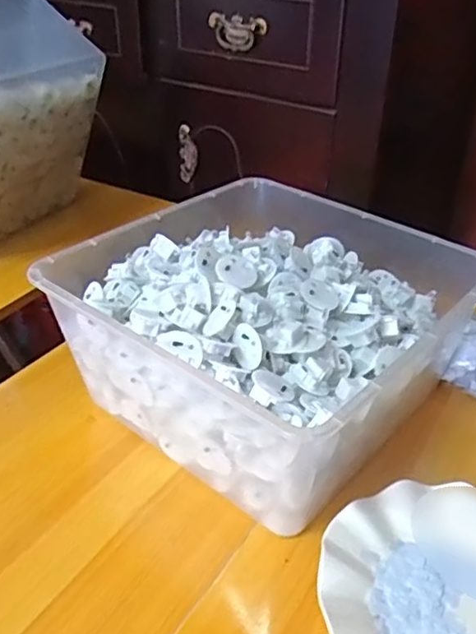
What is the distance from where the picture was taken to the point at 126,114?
3.498ft

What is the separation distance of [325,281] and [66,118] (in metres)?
0.49

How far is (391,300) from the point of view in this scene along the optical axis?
1.768 ft

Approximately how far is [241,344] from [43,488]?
208 mm

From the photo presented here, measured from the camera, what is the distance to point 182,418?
44.7 centimetres

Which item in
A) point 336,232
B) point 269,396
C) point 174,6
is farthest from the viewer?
point 174,6

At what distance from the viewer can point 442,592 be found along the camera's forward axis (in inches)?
16.14

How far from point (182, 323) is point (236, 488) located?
13.1 centimetres

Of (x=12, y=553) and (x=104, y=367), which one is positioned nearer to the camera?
(x=12, y=553)

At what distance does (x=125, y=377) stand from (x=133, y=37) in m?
0.70

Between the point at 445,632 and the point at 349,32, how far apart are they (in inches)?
25.19

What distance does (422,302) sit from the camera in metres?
0.54

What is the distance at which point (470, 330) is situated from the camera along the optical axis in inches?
23.38

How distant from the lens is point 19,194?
0.83 m

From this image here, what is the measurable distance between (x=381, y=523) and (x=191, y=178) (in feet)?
2.26

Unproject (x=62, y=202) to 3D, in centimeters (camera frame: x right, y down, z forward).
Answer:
(-26.8, -17.5, 93.9)

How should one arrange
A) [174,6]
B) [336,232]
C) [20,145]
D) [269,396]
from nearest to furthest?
[269,396], [336,232], [20,145], [174,6]

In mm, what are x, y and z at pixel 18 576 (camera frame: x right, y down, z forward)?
(-155, 183, 428)

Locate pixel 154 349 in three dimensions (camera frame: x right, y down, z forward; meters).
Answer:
(-0.056, 0.022, 0.412)

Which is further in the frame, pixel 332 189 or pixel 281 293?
pixel 332 189

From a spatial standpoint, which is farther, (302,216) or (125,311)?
(302,216)

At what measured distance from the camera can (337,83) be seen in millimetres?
774

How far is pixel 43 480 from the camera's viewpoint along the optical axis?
500mm
